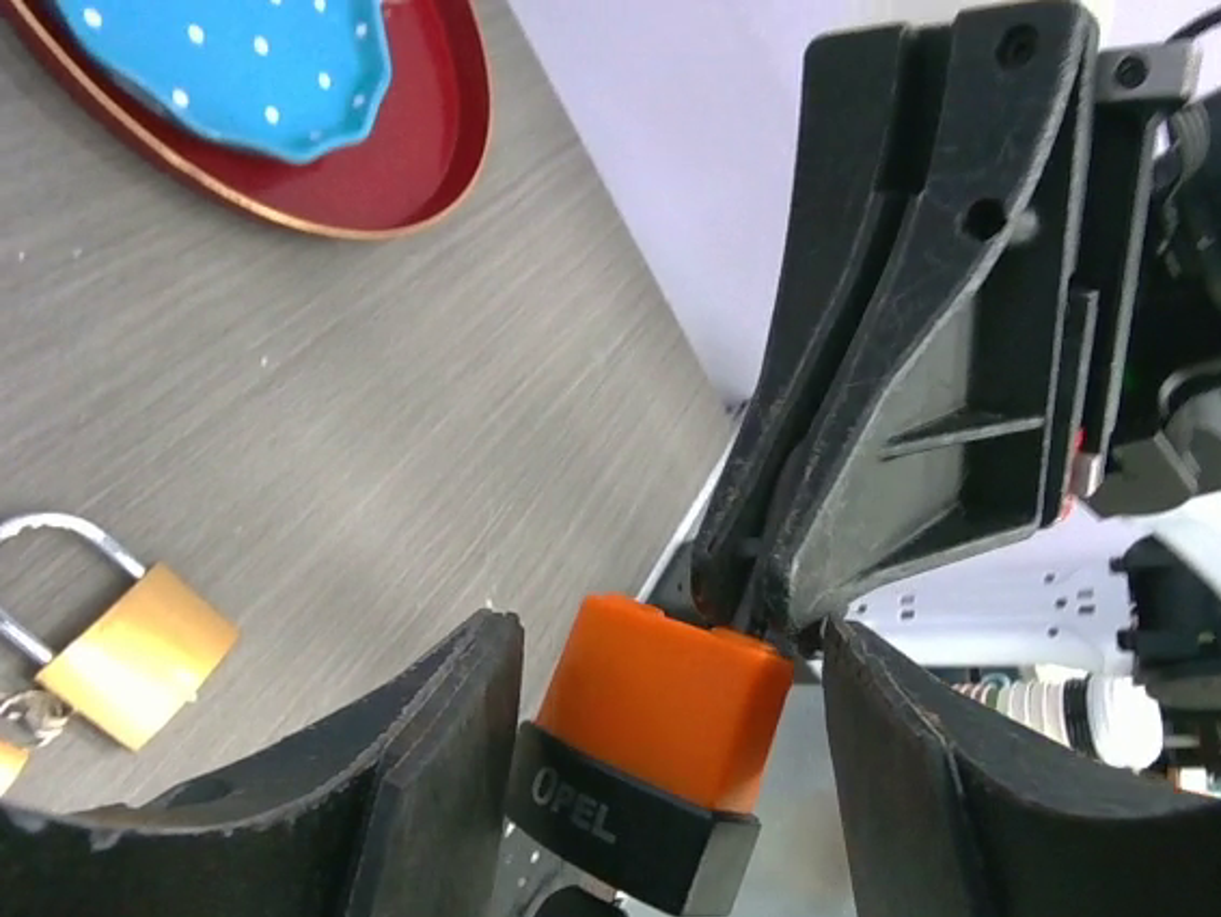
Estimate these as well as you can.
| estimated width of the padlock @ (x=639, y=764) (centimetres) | 3.7 |
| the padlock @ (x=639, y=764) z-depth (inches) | 5.0 |
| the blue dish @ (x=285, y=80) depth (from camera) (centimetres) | 46.2 |
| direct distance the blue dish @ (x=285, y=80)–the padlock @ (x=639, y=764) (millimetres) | 488 |
